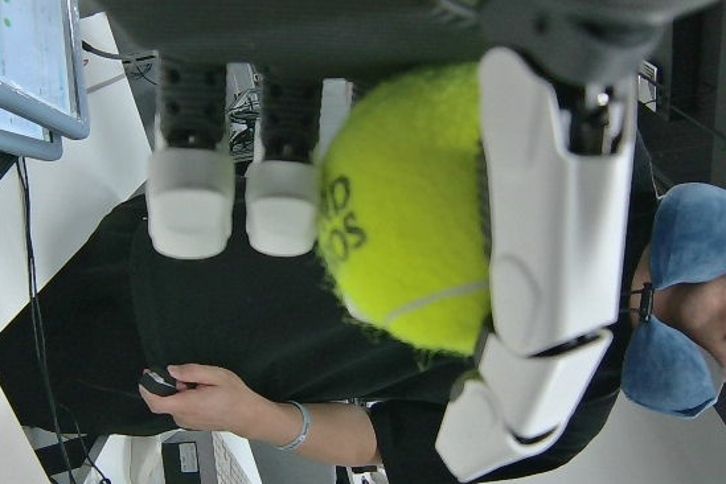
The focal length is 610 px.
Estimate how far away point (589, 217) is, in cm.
8.2
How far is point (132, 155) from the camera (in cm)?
117.6
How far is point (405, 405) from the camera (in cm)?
93.7
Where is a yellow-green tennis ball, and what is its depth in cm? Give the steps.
Position in the image: (409, 214)
Edges: (393, 79), (410, 345)
Size in pixels = √((410 − 393)² + (345 − 79)²) = 267 px
Actual size ≈ 5.2 cm
Distance = focal length × actual size ÷ size in pixels = 610 × 5.2 ÷ 267 = 11.9 cm
